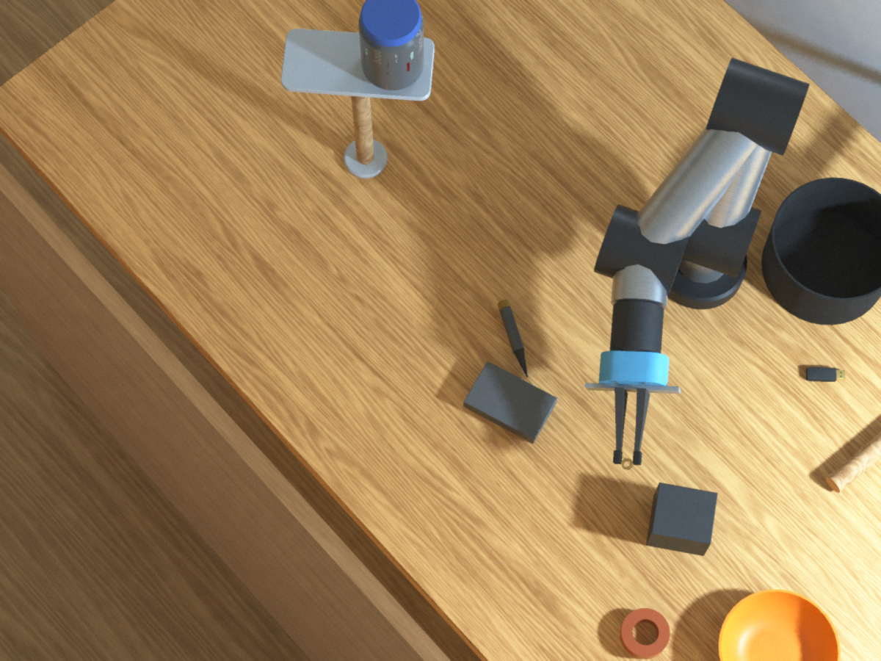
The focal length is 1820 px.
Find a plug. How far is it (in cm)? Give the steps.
Pixel: (824, 374)
Edges: (806, 374), (844, 374)
Apparent span = 844 − 806 = 38 px
Real span ≈ 5.0 cm
Depth = focal length × real span / apparent span = 1820 × 5.0 / 38 = 239.5 cm
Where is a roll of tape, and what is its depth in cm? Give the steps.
Pixel: (655, 623)
Edges: (623, 623), (667, 644)
Apparent span = √((667 − 623)² + (644 − 623)²) = 49 px
Real span ≈ 5.8 cm
Depth = focal length × real span / apparent span = 1820 × 5.8 / 49 = 215.4 cm
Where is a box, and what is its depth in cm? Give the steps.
Pixel: (510, 402)
Edges: (474, 383), (545, 421)
Apparent span = √((545 − 474)² + (421 − 383)²) = 81 px
Real span ≈ 10.3 cm
Depth = focal length × real span / apparent span = 1820 × 10.3 / 81 = 231.4 cm
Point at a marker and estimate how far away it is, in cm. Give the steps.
Pixel: (512, 333)
Edges: (502, 301), (527, 377)
Apparent span = √((527 − 502)² + (377 − 301)²) = 80 px
Real span ≈ 10.6 cm
Depth = focal length × real span / apparent span = 1820 × 10.6 / 80 = 241.2 cm
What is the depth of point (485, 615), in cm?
223.5
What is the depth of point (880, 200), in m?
2.34
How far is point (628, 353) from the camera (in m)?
2.21
